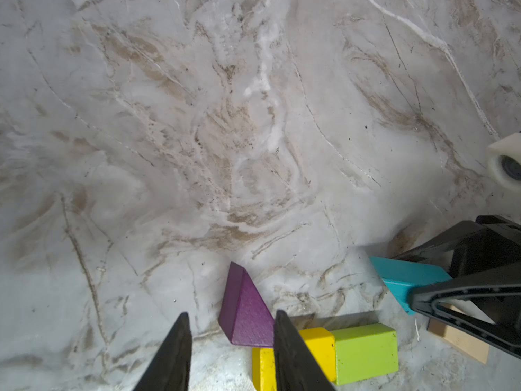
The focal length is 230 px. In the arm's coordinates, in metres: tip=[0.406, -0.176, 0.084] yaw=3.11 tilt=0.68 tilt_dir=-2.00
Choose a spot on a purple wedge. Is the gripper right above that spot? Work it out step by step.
Purple wedge: pixel (245, 307)
Where the gripper would land: (201, 283)
Offset right in the image ≈ 0.021 m
Offset up in the image ≈ -0.008 m
Image right, in the arm's axes = (cos(yaw), sin(yaw)) = (cos(3.11), sin(3.11)) = (-1.000, 0.032)
Image up, in the arm's axes = (-sin(yaw), cos(yaw)) = (-0.032, -1.000)
Move = offset right * image right + offset up * image up = 0.021 * (-1.000, 0.032) + (-0.008) * (-0.032, -1.000) = (-0.021, 0.009) m
Target = tip + move = (0.406, -0.176) + (-0.021, 0.009) = (0.385, -0.167) m
Length of the move = sqrt((-0.021)^2 + 0.009^2) = 0.023 m
Lined up (within 0.02 m)? 0.023 >= 0.02, so no
